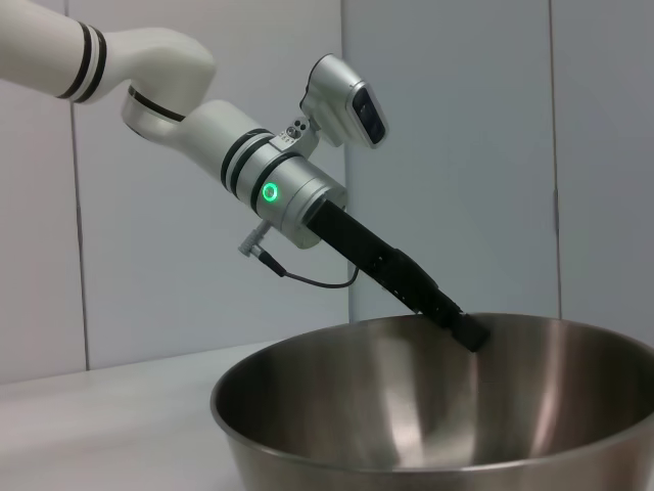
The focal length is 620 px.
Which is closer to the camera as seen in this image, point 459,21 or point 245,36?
point 459,21

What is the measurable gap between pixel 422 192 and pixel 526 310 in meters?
0.229

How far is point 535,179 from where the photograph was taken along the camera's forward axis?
2.354ft

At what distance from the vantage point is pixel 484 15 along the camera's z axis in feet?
2.499

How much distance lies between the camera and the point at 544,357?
39.5 cm

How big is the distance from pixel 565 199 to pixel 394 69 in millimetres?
348

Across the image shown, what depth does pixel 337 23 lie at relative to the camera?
1.004m

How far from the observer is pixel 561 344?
38.8cm

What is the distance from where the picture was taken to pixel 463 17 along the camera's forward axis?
79.1 centimetres

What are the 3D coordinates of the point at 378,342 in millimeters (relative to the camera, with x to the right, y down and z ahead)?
(31, 67, 433)

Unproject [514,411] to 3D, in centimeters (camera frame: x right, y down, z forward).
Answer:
(11.6, 10.6, 40.0)

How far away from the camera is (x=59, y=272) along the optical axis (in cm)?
77.4

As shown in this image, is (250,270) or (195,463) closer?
(195,463)

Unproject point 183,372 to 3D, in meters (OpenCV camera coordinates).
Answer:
(-0.180, 0.151, 0.745)

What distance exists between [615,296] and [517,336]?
29.6 cm

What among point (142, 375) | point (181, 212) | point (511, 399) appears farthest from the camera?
point (181, 212)

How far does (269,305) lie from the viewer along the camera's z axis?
93.9 centimetres

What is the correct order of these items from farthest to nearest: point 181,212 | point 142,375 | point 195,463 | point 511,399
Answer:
point 181,212
point 142,375
point 195,463
point 511,399

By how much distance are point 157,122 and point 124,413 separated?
0.915 feet

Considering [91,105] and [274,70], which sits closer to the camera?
[91,105]

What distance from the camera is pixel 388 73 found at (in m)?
0.921

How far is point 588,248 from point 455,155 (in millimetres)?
225

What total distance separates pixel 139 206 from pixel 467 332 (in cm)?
55.0
